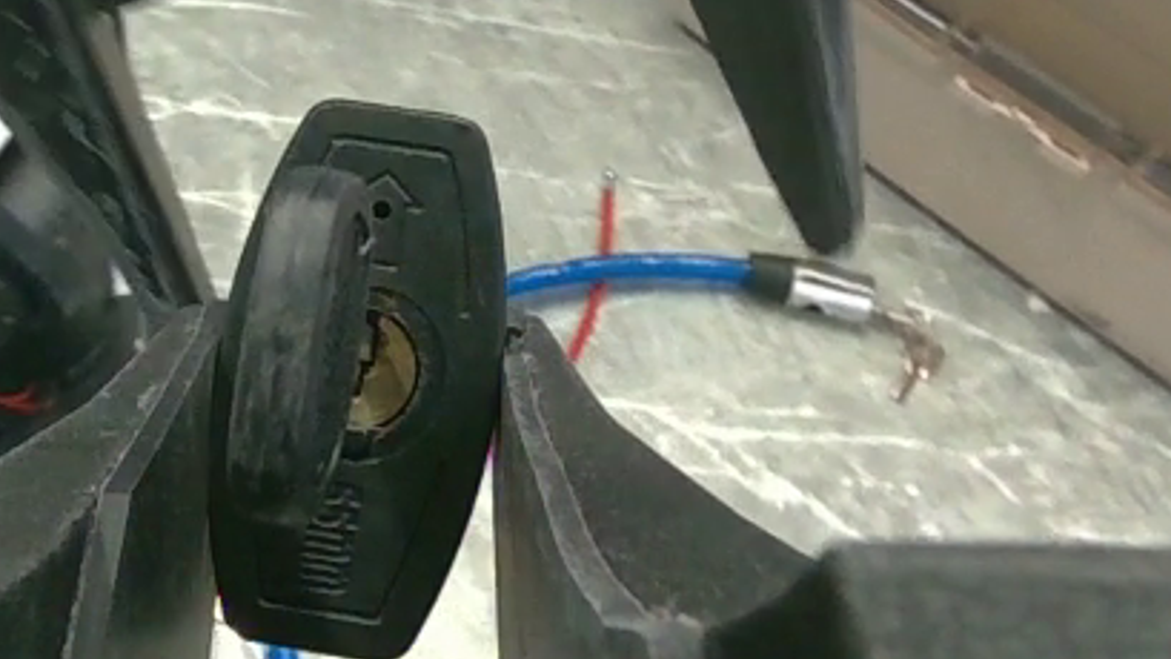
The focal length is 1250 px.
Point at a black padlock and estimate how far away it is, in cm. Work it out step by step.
Pixel: (342, 508)
Edge pixels: (319, 653), (401, 109)
Size in pixels = sqrt((401 - 319)^2 + (653 - 109)^2) = 550 px
Physical size: about 5.7 cm
Distance = focal length * physical size / size in pixels = 1250 * 5.7 / 550 = 13.0 cm
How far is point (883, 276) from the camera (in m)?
0.630
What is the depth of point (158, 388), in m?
0.114
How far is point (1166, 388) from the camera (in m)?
0.600
